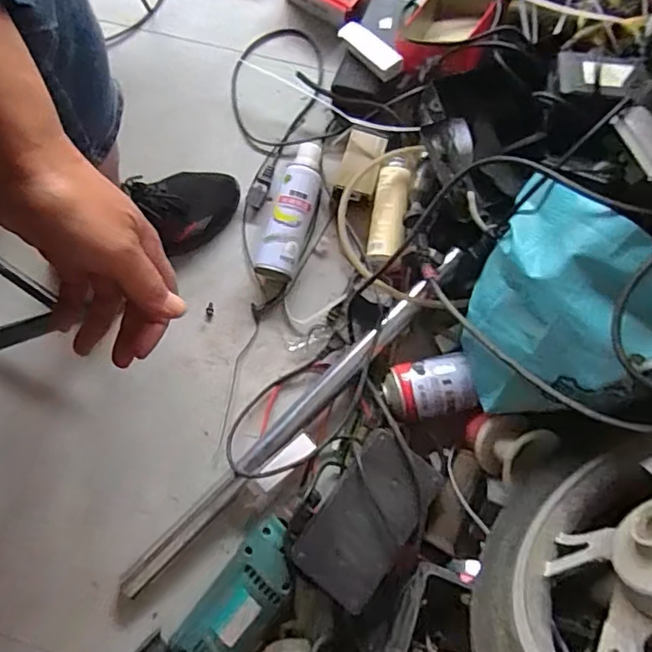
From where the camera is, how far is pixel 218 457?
691 millimetres

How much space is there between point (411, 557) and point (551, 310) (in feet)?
1.06

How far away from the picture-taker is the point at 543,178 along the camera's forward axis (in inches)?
21.58

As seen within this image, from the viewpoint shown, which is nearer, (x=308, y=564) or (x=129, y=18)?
(x=308, y=564)

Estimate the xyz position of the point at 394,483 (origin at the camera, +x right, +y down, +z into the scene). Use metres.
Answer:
(0.070, 0.161, 0.631)

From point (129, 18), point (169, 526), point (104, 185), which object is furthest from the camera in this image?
point (129, 18)

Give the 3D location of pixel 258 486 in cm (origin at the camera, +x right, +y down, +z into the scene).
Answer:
(-7.8, 17.3, 65.1)

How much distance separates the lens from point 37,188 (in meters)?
0.24

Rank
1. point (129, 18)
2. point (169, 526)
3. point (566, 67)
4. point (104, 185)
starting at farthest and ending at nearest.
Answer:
1. point (129, 18)
2. point (169, 526)
3. point (566, 67)
4. point (104, 185)

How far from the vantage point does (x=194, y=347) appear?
2.330 ft

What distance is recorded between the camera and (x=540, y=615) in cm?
49.5

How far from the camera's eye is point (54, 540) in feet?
2.17

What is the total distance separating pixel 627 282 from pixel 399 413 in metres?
0.28

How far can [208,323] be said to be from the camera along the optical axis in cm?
71.6

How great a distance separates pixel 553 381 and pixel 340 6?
575 mm

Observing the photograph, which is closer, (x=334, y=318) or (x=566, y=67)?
(x=566, y=67)

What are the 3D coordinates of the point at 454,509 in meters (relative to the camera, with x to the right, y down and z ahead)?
(0.136, 0.192, 0.649)

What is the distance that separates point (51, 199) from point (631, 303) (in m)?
0.47

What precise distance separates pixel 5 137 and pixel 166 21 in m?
0.67

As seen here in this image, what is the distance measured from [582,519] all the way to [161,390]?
1.557 ft

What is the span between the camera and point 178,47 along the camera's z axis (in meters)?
0.78

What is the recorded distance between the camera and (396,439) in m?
0.64

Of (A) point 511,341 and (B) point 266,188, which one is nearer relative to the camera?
(A) point 511,341
